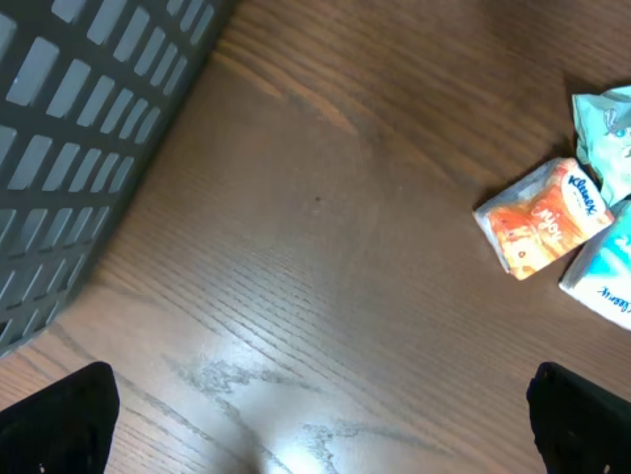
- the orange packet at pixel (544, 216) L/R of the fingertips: right
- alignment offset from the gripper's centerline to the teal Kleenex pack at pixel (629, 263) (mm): right by 200, down by 62
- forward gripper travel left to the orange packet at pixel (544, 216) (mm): 180
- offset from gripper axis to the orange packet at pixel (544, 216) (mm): right by 145, down by 35
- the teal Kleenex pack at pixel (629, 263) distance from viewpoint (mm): 272
